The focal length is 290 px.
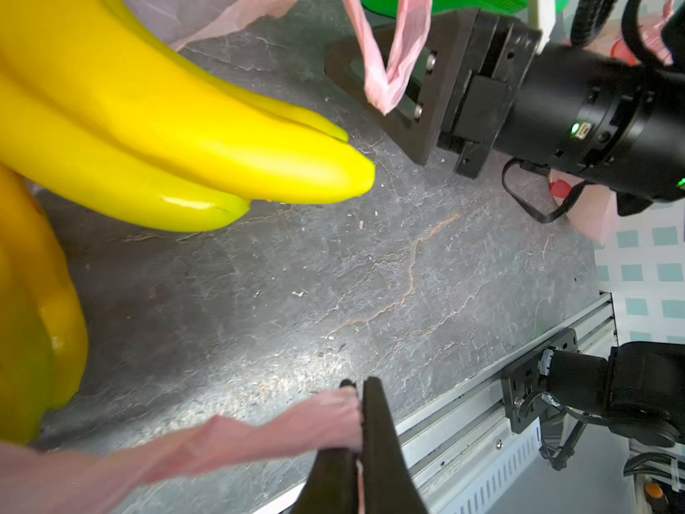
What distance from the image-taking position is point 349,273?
226mm

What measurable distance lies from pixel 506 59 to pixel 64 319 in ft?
0.69

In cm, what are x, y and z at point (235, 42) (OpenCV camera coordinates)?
(-7.1, -13.4, 19.2)

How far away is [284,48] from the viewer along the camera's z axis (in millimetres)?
211

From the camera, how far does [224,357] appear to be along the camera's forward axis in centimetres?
17.7

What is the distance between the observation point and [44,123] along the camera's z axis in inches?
3.61

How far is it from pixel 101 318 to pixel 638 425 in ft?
1.44

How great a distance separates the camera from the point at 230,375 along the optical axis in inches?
7.00

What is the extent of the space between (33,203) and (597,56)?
263mm

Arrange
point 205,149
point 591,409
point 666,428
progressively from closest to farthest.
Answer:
point 205,149 < point 666,428 < point 591,409

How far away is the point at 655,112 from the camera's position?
0.12 m

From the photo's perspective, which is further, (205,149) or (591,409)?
(591,409)

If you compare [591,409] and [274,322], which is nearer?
[274,322]

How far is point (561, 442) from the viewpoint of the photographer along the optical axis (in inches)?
14.88

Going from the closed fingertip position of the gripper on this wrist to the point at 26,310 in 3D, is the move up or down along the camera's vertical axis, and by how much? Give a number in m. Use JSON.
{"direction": "up", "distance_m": 0.031}

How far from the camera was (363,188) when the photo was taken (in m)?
0.13

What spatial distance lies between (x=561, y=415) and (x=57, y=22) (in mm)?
525

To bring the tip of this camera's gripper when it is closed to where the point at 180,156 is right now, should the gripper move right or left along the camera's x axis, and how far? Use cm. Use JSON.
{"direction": "left", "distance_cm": 5.8}

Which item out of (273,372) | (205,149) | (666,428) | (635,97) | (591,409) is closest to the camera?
(205,149)

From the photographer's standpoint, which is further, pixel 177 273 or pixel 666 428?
pixel 666 428

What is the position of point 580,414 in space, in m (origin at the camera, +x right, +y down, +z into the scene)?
(0.281, 0.173, 0.327)

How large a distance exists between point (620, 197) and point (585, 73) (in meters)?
0.07

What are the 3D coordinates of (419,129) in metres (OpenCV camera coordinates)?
(0.041, -0.063, 0.147)

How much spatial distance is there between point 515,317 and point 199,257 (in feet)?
1.17

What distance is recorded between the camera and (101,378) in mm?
148

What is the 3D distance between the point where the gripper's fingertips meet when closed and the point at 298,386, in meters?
0.11

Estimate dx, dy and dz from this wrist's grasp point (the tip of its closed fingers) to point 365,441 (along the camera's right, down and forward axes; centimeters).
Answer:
(0.0, -0.6, -2.6)
